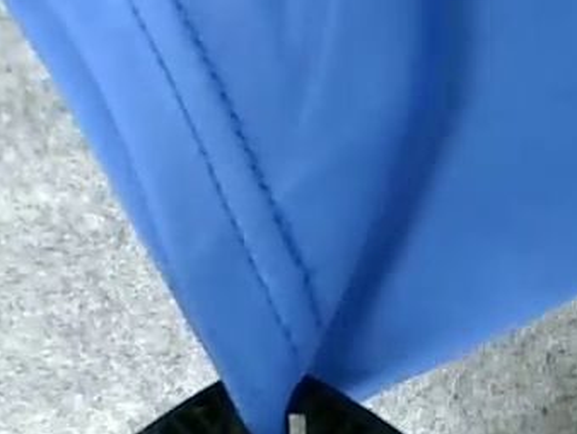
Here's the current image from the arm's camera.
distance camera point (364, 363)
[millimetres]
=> Close to 152 millimetres.
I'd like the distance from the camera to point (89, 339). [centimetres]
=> It's about 17.5 centimetres away.
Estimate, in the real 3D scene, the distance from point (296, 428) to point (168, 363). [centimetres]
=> Around 6.3 centimetres, point to point.
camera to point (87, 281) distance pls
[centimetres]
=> Estimated at 17.0 centimetres.
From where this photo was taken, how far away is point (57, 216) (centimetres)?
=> Somewhere near 16.4 centimetres.
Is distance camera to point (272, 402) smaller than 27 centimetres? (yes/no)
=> Yes
